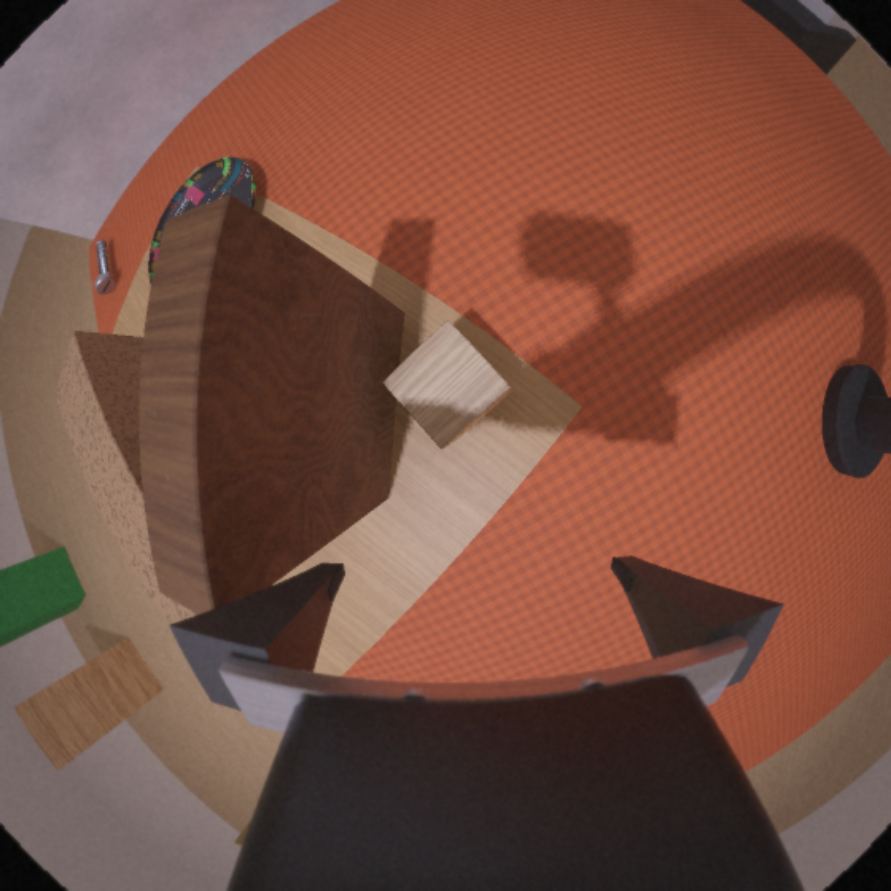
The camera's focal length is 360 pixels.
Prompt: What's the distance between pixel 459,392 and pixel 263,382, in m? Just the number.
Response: 0.098

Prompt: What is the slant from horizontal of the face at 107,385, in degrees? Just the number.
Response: 90

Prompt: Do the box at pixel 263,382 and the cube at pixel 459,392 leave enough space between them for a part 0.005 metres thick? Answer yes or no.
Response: Yes.

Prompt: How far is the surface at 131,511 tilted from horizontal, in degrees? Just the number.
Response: 0

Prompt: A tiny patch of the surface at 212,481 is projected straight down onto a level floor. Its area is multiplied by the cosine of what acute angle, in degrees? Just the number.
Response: 90

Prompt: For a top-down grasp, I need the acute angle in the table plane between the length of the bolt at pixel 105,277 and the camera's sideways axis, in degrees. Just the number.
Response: 57

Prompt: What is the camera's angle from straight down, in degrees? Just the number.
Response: 13

